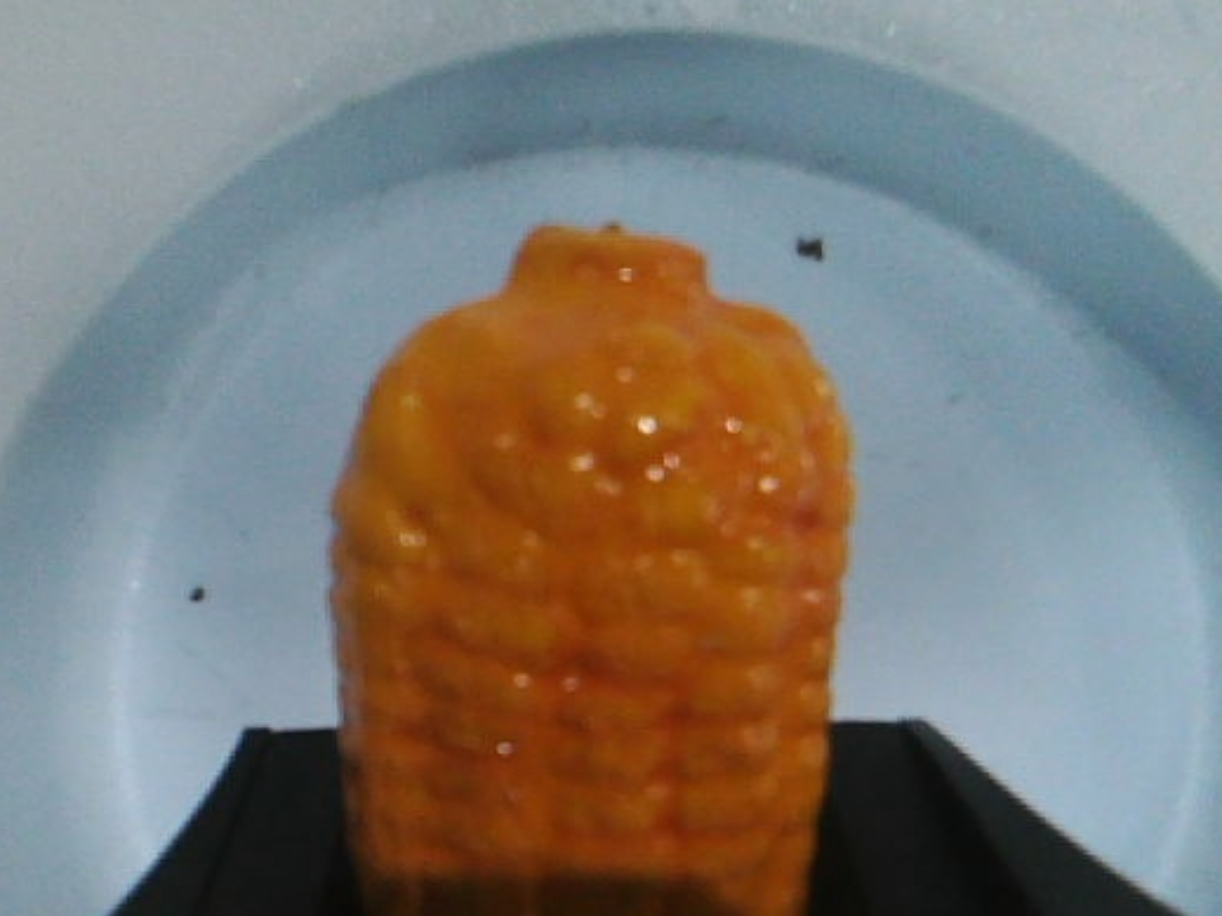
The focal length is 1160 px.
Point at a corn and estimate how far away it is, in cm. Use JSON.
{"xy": [592, 502], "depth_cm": 8.3}
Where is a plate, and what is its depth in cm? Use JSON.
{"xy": [1088, 585], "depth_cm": 16.8}
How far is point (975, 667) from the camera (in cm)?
16.9
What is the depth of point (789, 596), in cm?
8.8
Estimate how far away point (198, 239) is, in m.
0.167
